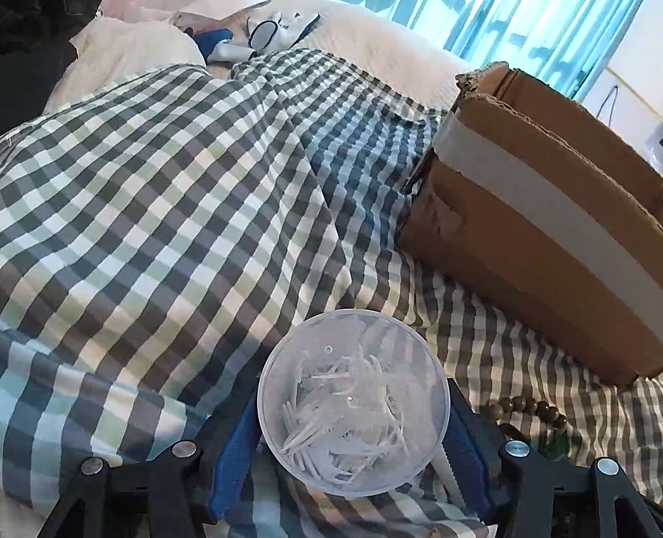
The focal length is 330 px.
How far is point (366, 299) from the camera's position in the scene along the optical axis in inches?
8.03

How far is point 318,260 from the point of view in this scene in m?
0.195

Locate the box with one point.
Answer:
(562, 253)

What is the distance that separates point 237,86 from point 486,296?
24.4cm

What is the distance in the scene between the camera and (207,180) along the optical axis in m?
0.167

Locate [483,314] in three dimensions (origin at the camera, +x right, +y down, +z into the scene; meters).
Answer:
(0.118, 0.034, 0.240)

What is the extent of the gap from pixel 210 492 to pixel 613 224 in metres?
0.229

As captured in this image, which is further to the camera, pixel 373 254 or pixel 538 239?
pixel 373 254

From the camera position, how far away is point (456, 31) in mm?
1702

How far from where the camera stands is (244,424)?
8.5cm

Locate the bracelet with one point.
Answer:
[524, 407]

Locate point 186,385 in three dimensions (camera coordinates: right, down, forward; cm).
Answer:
(-6.2, 4.8, 12.7)

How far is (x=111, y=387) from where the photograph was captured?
9.0 cm

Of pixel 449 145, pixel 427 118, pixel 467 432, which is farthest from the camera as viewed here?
pixel 427 118

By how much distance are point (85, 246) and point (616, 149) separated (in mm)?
478

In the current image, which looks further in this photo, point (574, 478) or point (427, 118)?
point (427, 118)

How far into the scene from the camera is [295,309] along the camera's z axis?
175 mm

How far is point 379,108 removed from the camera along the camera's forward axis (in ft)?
1.271

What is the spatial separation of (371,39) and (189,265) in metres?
0.533
